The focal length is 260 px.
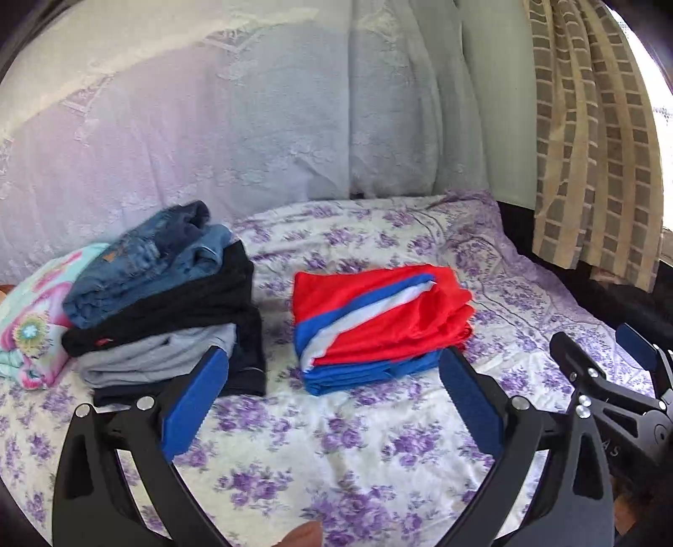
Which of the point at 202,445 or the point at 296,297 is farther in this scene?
the point at 296,297

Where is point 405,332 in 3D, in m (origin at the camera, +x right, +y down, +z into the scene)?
(0.082, 0.062, 0.281)

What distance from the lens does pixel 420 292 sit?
33.3cm

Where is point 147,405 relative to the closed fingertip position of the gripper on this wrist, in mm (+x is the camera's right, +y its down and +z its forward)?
(-59, 6, -72)

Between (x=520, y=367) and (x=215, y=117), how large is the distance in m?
0.747

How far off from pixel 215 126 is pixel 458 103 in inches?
26.78

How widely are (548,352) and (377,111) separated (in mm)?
608

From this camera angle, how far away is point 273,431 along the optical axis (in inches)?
9.09

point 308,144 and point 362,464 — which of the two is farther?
point 308,144

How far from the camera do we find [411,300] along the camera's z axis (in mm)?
324

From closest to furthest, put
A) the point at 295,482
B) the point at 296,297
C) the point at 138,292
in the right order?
the point at 295,482 → the point at 138,292 → the point at 296,297

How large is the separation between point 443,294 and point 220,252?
0.920ft

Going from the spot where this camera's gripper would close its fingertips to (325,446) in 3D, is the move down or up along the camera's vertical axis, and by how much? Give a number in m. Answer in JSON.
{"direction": "down", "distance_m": 0.133}

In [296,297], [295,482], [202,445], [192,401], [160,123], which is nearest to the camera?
[192,401]

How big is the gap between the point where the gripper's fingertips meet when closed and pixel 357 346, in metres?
0.148

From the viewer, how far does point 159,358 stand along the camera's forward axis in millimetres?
238

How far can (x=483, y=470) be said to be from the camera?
164 millimetres

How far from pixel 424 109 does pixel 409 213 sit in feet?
0.999

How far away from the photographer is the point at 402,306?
0.315 metres

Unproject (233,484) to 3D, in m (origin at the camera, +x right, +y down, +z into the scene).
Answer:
(-0.091, 0.189, 0.167)

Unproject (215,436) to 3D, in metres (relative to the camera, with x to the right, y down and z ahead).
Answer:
(-0.124, 0.169, 0.216)

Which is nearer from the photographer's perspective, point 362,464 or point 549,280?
point 362,464

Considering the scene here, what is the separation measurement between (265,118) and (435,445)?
638 mm

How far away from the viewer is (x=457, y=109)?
23.28 inches

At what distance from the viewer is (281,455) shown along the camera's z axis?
205 mm

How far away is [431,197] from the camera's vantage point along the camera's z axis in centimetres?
64.0

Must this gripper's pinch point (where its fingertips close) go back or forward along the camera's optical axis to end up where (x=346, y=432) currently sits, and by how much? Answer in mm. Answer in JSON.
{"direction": "forward", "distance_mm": 101}
